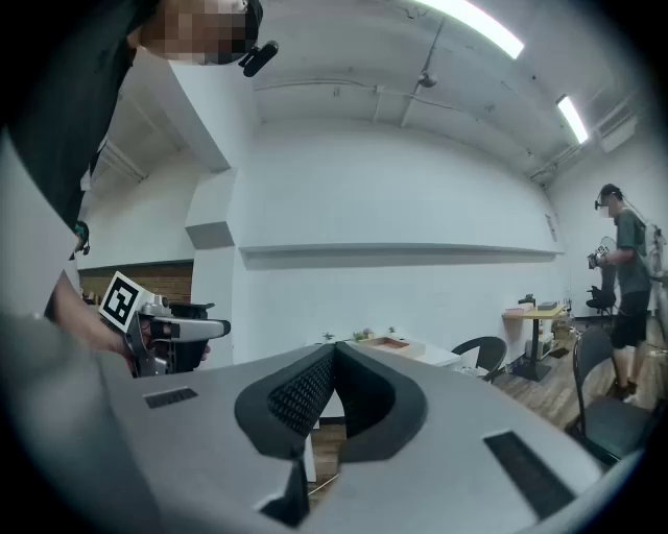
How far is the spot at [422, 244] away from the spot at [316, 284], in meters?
Roughly 0.926 m.
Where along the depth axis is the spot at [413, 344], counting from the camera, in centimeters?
Roughly 75.0 cm.
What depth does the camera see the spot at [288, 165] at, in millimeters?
Roughly 1275 mm.
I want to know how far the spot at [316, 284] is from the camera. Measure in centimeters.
Roughly 122.7 cm.
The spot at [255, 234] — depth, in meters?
Roughly 1.121 m.
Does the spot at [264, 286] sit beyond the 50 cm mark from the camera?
Yes.
